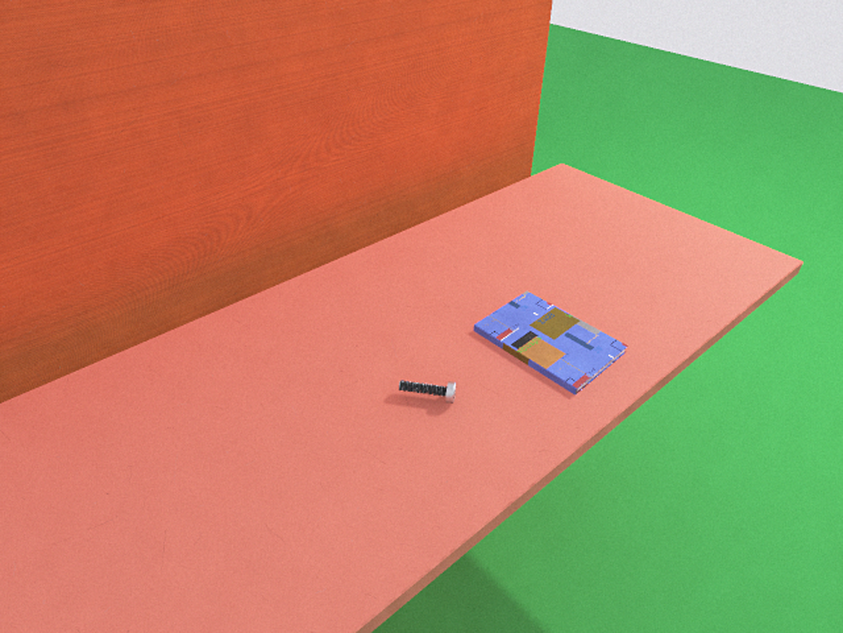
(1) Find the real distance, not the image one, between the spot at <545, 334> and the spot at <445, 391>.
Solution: Approximately 0.206 m.
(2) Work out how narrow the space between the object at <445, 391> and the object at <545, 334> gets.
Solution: Approximately 0.121 m.
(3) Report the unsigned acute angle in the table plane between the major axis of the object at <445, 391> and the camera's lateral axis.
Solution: Approximately 11°.
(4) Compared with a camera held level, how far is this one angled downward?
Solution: Approximately 38°.
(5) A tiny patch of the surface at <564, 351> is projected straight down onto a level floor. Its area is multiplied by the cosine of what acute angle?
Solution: Approximately 0°.
